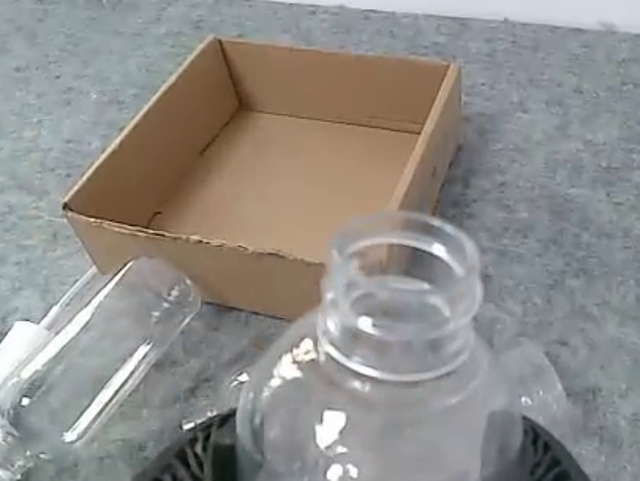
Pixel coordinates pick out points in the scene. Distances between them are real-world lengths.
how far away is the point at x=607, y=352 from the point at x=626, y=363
0.4 inches
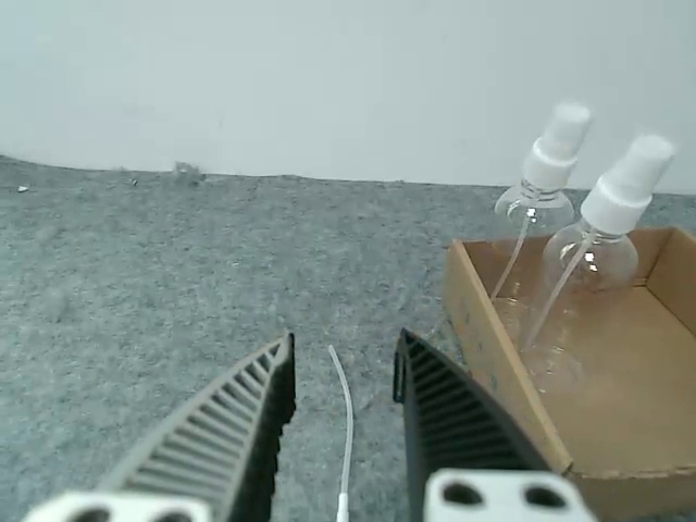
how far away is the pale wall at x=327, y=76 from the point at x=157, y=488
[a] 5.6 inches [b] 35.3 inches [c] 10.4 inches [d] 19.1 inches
d
